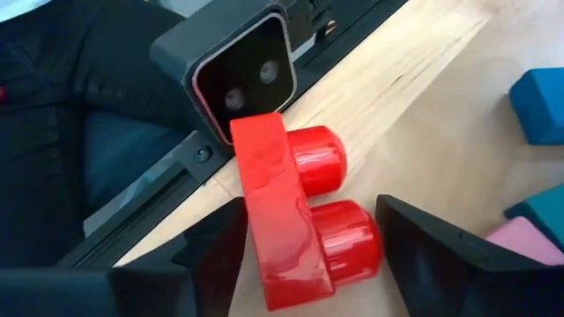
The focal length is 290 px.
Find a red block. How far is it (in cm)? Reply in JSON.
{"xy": [318, 246], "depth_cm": 8.5}
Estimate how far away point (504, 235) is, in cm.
9.2
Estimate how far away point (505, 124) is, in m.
0.122
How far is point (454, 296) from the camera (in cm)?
6.3
